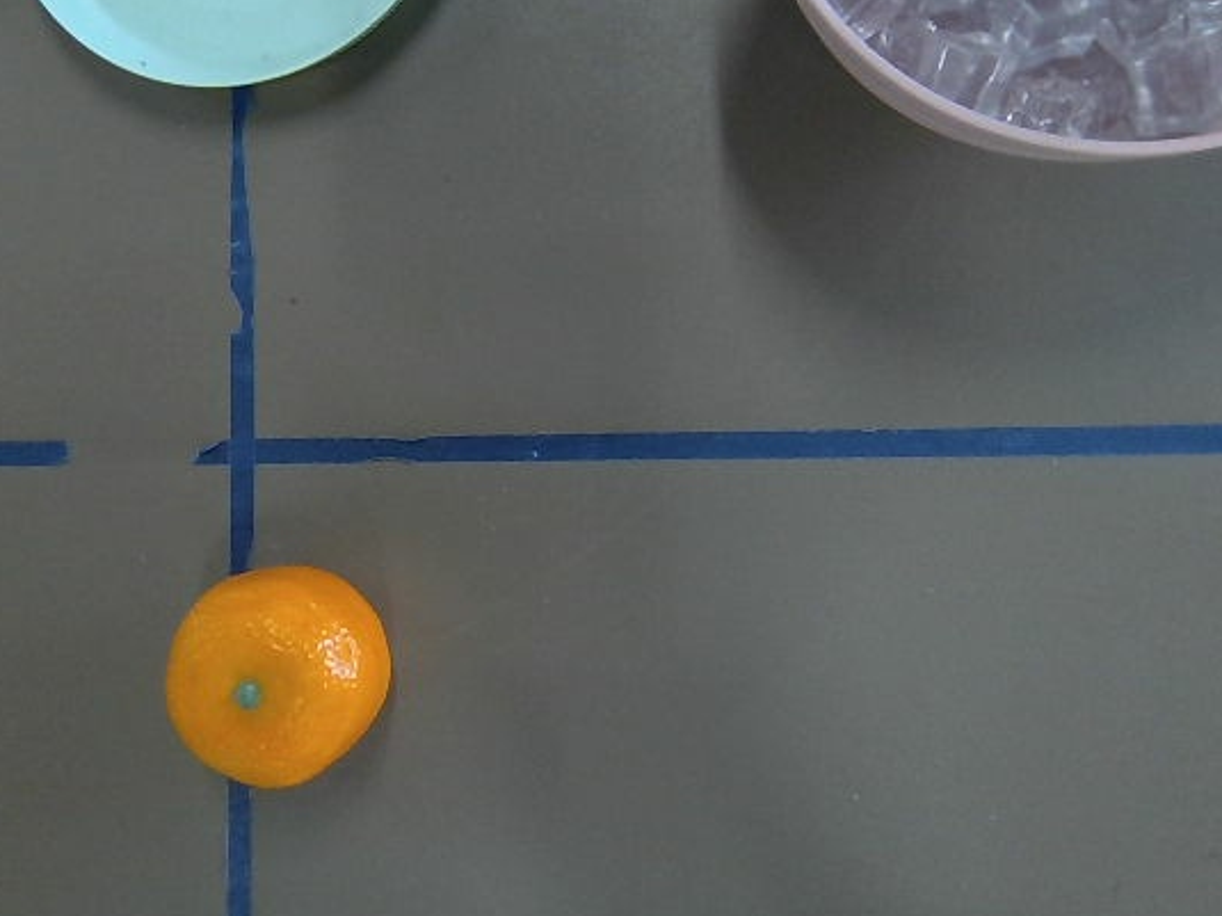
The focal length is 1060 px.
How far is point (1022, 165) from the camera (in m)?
0.369
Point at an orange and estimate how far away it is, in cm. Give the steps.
Position in the image: (282, 652)
Endpoints: (201, 598), (351, 748)
Apparent size = √((351 − 201)² + (748 − 598)²) = 212 px
True size ≈ 7.1 cm
Depth = focal length × true size / apparent size = 1060 × 7.1 / 212 = 35.5 cm
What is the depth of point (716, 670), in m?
0.377
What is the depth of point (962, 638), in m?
0.366
